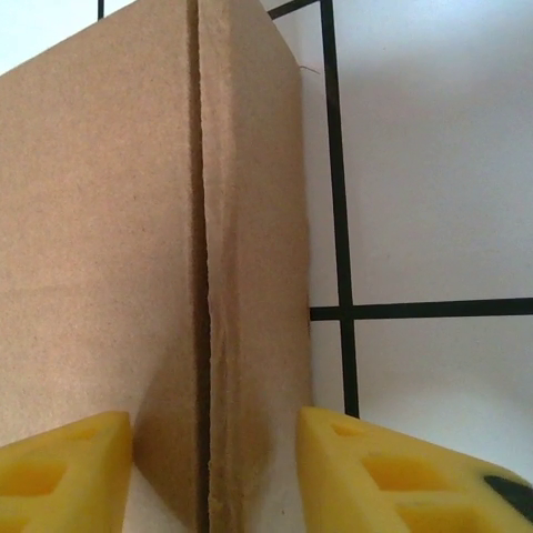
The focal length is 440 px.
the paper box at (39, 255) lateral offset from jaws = left 4.9 centimeters
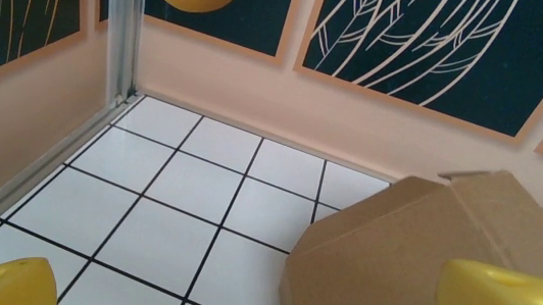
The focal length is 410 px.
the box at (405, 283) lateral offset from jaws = right 10.9 centimeters
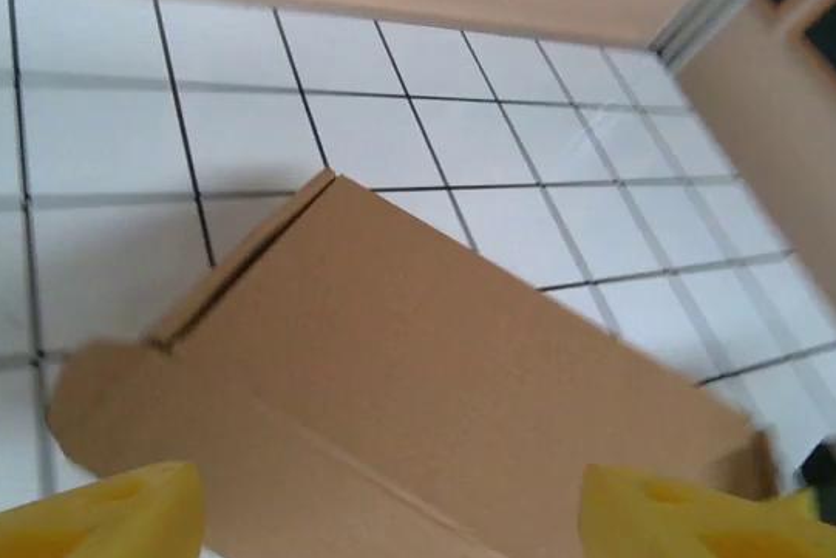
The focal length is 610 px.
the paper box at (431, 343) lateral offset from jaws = right 2.0 centimeters
